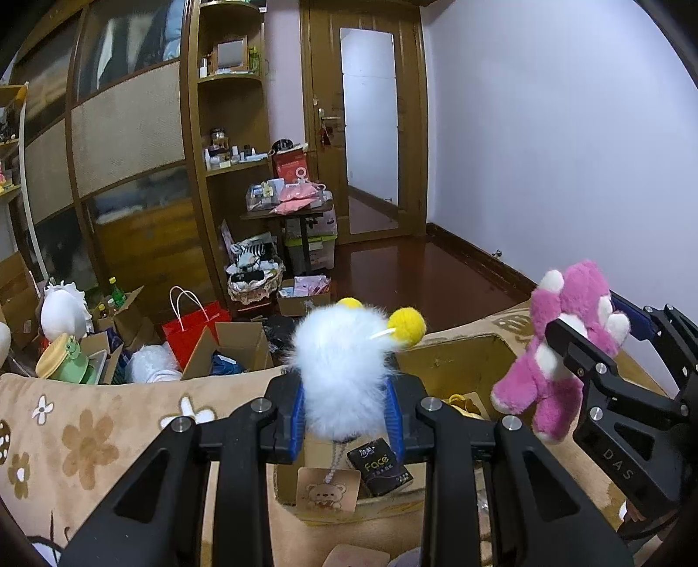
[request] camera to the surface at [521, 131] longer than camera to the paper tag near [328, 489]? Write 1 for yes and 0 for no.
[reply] 1
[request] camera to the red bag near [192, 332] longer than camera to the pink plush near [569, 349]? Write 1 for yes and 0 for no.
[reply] 1
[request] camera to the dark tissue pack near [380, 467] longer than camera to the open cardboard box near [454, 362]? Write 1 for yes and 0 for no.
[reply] 0
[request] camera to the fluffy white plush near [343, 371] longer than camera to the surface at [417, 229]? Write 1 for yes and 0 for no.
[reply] 0
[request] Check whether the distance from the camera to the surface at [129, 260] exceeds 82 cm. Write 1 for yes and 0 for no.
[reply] 1
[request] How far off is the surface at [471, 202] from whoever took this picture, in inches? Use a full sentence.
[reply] From the lens, the surface at [471, 202] is about 63.0 in away.
